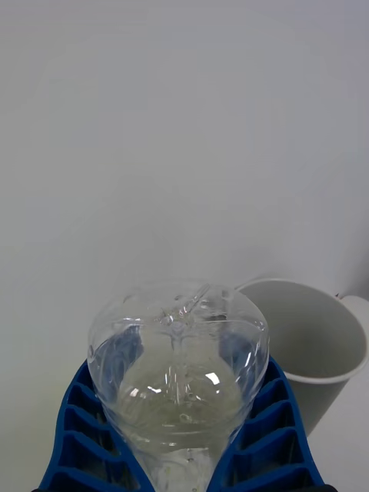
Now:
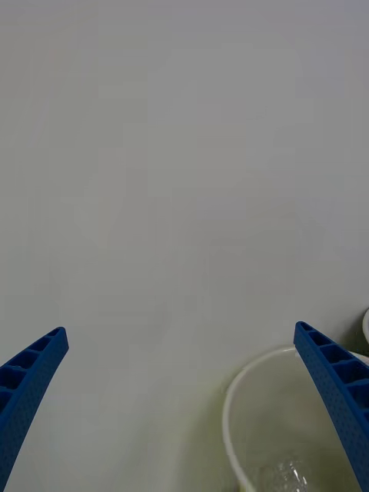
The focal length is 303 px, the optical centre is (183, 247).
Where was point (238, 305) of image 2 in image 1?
[108, 296]
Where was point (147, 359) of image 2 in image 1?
[14, 351]
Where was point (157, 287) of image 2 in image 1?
[18, 288]
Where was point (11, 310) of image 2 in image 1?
out of view
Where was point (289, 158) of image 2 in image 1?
[155, 164]
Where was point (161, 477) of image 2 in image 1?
[40, 445]
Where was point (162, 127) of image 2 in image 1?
[12, 134]
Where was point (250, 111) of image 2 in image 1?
[112, 118]
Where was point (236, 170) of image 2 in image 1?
[99, 175]
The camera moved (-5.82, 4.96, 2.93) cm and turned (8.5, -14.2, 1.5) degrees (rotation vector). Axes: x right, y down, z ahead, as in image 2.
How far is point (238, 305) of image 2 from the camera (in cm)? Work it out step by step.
Same point in image 1: (108, 296)
Lens distortion: small
Corrected for the turn = (108, 296) rotated by (-8.5, 14.2, -1.5) degrees = (185, 343)
Shift in x = 185 − 238 = -53 px
Pixels from centre = 185 − 183 = 2 px
Depth = (focal length × move right − pixels from centre × move ahead) / shift = (303 × (-5.82) − 2 × 2.93) / (-53) = (-1763.46 − 5.86) / (-53) = -1769.32 / (-53) = 33.4 cm
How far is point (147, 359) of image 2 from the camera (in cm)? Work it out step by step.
Same point in image 1: (14, 351)
Lens distortion: small
Corrected for the turn = (14, 351) rotated by (-8.5, 14.2, -1.5) degrees = (98, 394)
Shift in x = 98 − 147 = -49 px
Pixels from centre = 98 − 183 = -85 px
Depth = (focal length × move right − pixels from centre × move ahead) / shift = (303 × (-5.82) − (-85) × 2.93) / (-49) = (-1763.46 − (-249.05)) / (-49) = -1514.41 / (-49) = 30.9 cm
